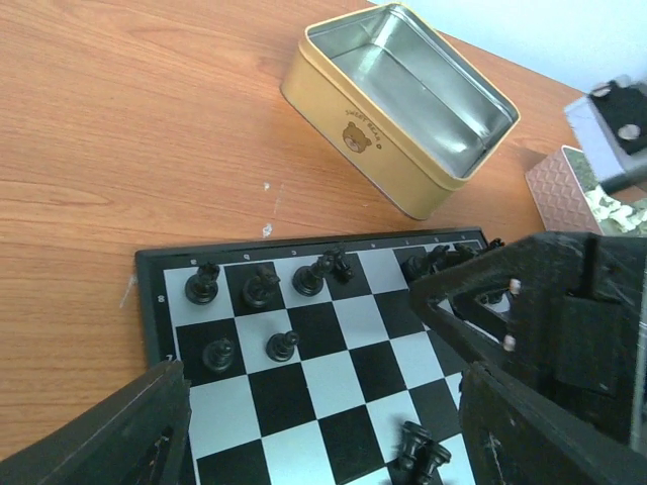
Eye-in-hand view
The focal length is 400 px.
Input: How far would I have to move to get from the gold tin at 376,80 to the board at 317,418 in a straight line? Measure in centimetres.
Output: It's about 35.1 centimetres.
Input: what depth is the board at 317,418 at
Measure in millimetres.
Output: About 209 millimetres.
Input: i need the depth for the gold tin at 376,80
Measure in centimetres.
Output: Depth: 42.6 centimetres.
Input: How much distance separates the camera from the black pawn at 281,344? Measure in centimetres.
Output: The depth is 20.8 centimetres.
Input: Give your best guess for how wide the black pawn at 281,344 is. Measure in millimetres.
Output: I'd say 16 millimetres.
